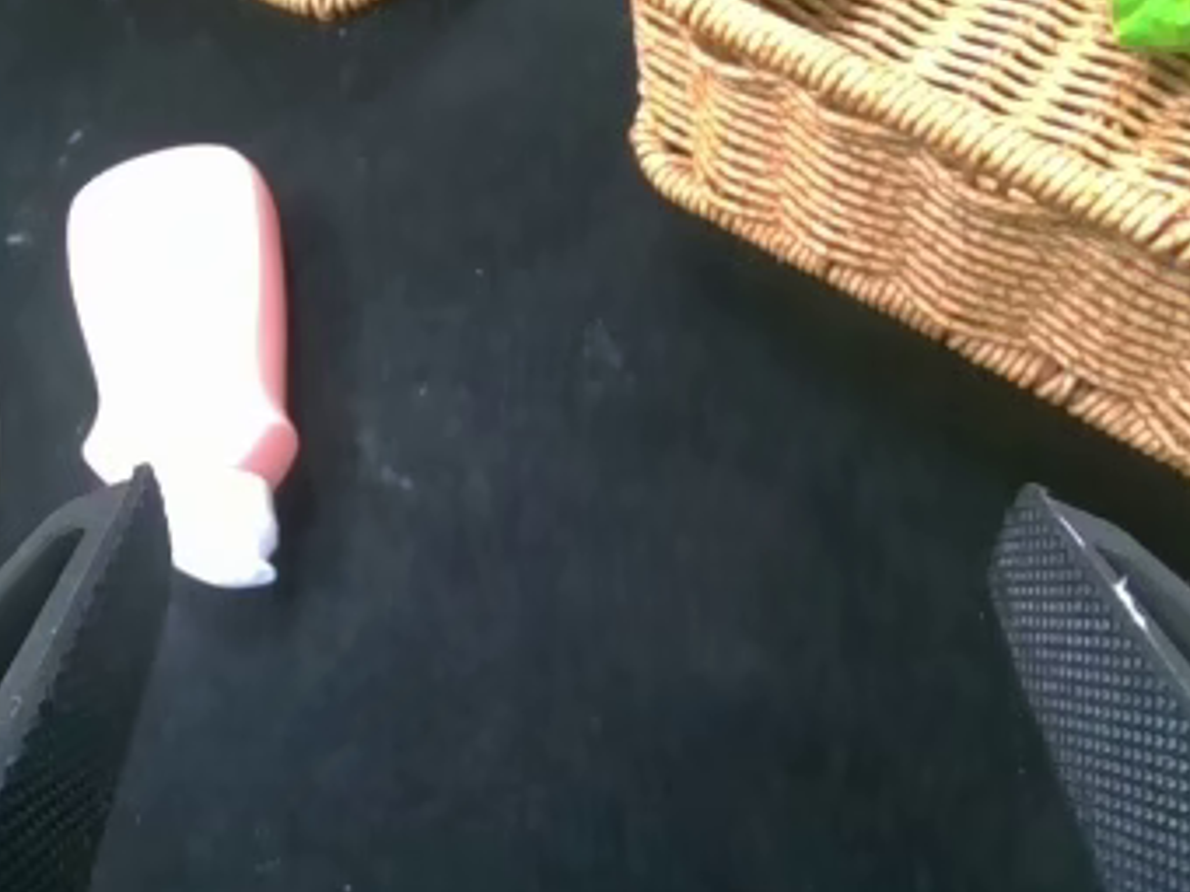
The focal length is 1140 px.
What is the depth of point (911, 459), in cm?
25.8
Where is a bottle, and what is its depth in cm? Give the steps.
Pixel: (187, 334)
Edge pixels: (95, 377), (284, 360)
Size in the image = sqrt((284 - 95)**2 + (377 - 360)**2) = 190 px
Physical size ~ 4.8 cm
Distance = focal length * physical size / size in the image = 1140 * 4.8 / 190 = 28.8 cm
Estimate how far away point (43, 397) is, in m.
0.31
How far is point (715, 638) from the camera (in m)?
0.25
